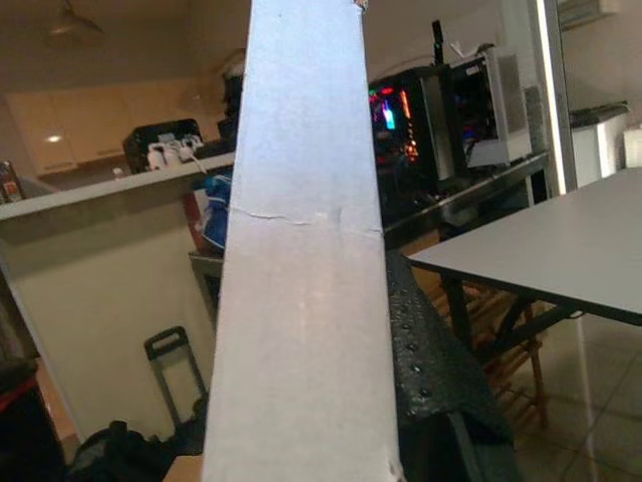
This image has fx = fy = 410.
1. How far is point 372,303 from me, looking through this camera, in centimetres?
Point 372,303 lies at roughly 6.2 centimetres from the camera.
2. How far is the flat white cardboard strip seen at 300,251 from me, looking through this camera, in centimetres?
The flat white cardboard strip seen at 300,251 lies at roughly 6.2 centimetres from the camera.
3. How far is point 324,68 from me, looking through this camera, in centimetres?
Point 324,68 lies at roughly 7.2 centimetres from the camera.
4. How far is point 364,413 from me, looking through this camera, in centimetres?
Point 364,413 lies at roughly 6.3 centimetres from the camera.
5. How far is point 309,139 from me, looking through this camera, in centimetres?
Point 309,139 lies at roughly 6.7 centimetres from the camera.
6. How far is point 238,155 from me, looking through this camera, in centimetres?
Point 238,155 lies at roughly 6.6 centimetres from the camera.
